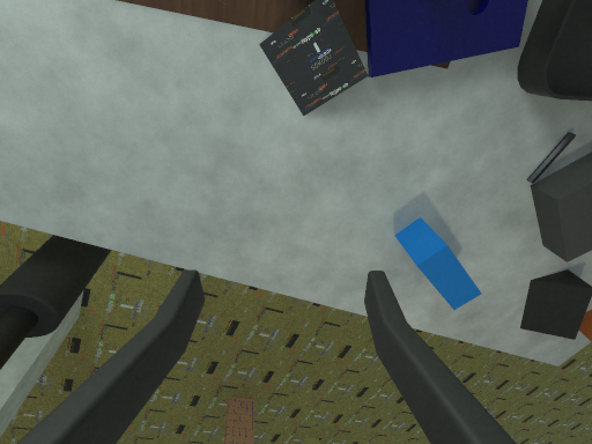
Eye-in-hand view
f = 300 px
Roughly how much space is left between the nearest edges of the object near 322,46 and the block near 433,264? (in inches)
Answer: 8
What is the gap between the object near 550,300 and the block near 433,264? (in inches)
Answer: 7
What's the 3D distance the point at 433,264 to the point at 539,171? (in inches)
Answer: 8
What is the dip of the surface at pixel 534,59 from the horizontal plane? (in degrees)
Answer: 90
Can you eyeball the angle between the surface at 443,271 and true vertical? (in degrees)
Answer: 90
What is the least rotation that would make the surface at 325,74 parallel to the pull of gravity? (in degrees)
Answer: 76
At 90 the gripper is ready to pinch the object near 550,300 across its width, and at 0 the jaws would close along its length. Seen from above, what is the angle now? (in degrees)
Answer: 76
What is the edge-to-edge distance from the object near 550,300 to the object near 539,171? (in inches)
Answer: 8
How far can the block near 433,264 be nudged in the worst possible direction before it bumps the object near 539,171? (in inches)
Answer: 6
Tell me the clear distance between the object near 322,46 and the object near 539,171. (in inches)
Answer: 11
